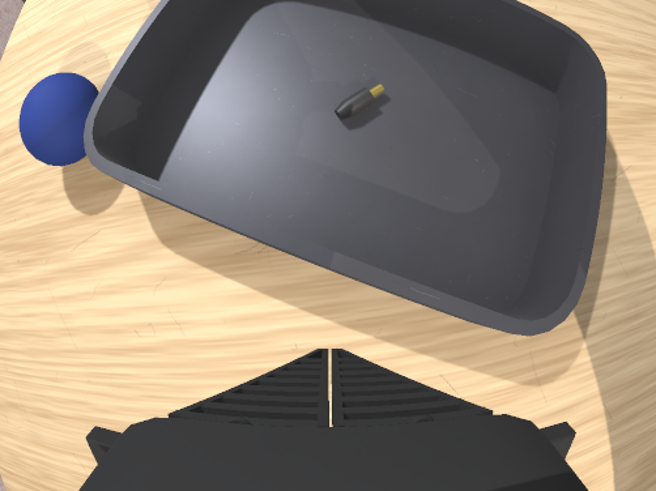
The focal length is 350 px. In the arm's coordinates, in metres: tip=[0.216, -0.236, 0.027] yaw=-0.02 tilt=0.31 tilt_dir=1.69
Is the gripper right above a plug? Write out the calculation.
Plug: pixel (358, 102)
Spot straight below the gripper: (335, 329)
Error right in the picture ≈ 0.016 m
Error up in the picture ≈ 0.130 m
Picture right, in the arm's axes = (cos(yaw), sin(yaw)) = (cos(-0.02), sin(-0.02)) = (1.000, -0.020)
Picture up, in the arm's axes = (-sin(yaw), cos(yaw)) = (0.020, 1.000)
Move = error right × picture right + error up × picture up = 0.016 × (1.000, -0.020) + 0.130 × (0.020, 1.000) = (0.019, 0.130) m
Target = tip + move = (0.216, -0.236) + (0.019, 0.130) = (0.235, -0.106) m
Length of the move = √(0.019² + 0.130²) = 0.131 m
Lined up (within 0.02 m)? 0.131 ≥ 0.02, so no
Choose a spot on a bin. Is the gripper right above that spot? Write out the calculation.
Bin: pixel (388, 178)
Spot straight below the gripper: (335, 329)
Error right in the picture ≈ 0.032 m
Error up in the picture ≈ 0.086 m
Picture right, in the arm's axes = (cos(yaw), sin(yaw)) = (cos(-0.02), sin(-0.02)) = (1.000, -0.020)
Picture up, in the arm's axes = (-sin(yaw), cos(yaw)) = (0.020, 1.000)
Move = error right × picture right + error up × picture up = 0.032 × (1.000, -0.020) + 0.086 × (0.020, 1.000) = (0.034, 0.085) m
Target = tip + move = (0.216, -0.236) + (0.034, 0.085) = (0.250, -0.151) m
Length of the move = √(0.034² + 0.085²) = 0.092 m
Lined up (within 0.02 m)? 0.092 ≥ 0.02, so no
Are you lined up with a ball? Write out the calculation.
Ball: pixel (56, 118)
Spot straight below the gripper: (335, 329)
Error right in the picture ≈ -0.167 m
Error up in the picture ≈ 0.120 m
Picture right, in the arm's axes = (cos(yaw), sin(yaw)) = (cos(-0.02), sin(-0.02)) = (1.000, -0.020)
Picture up, in the arm's axes = (-sin(yaw), cos(yaw)) = (0.020, 1.000)
Move = error right × picture right + error up × picture up = -0.167 × (1.000, -0.020) + 0.120 × (0.020, 1.000) = (-0.165, 0.123) m
Target = tip + move = (0.216, -0.236) + (-0.165, 0.123) = (0.051, -0.113) m
Length of the move = √((-0.165)² + 0.123²) = 0.206 m
Lined up (within 0.02 m)? 0.206 ≥ 0.02, so no
